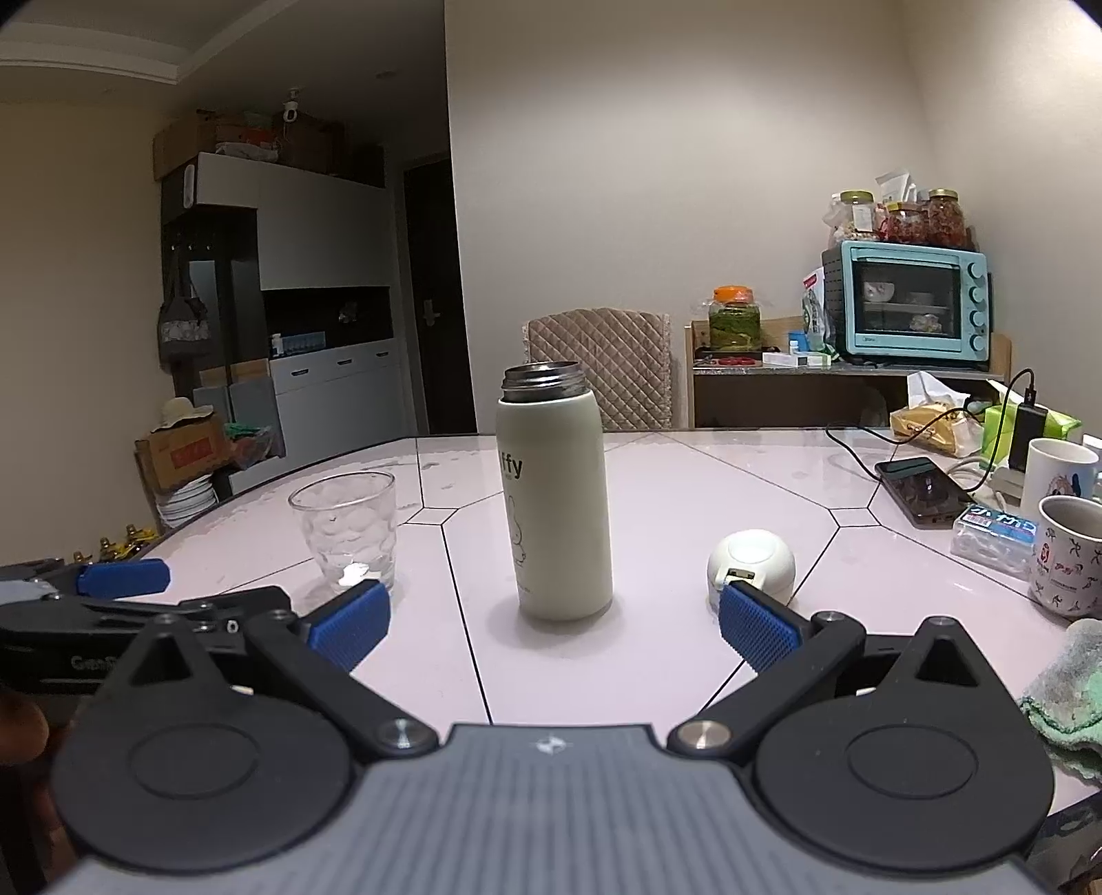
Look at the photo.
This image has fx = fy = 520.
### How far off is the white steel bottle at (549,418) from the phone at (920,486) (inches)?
around 16.6 in

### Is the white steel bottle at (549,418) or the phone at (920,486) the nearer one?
the white steel bottle

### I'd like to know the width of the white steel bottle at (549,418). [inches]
around 2.4 in

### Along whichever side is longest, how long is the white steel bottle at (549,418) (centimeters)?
around 16.4 cm

